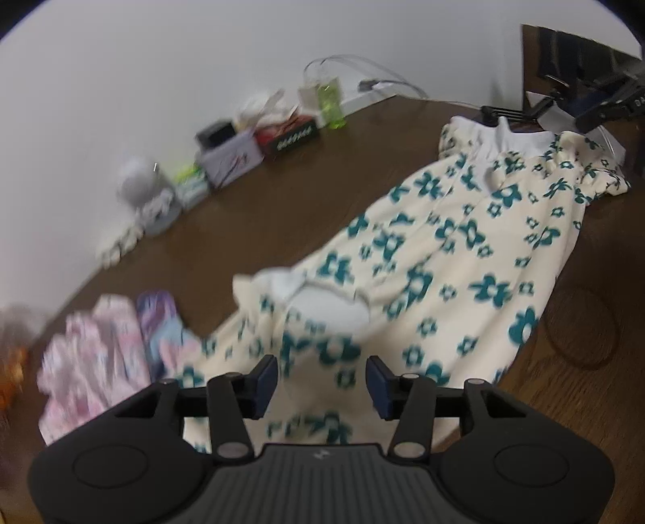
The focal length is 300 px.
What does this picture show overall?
A black gripper is in front of a cream garment with teal flowers on a dark brown table, with crumpled pastel fabric to the left and assorted small items along a white wall.
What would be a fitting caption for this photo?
A robot gripper faces a patterned garment spread out on a table.
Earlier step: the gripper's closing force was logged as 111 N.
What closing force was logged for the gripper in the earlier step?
111 N
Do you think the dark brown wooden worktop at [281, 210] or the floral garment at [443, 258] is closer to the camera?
the floral garment
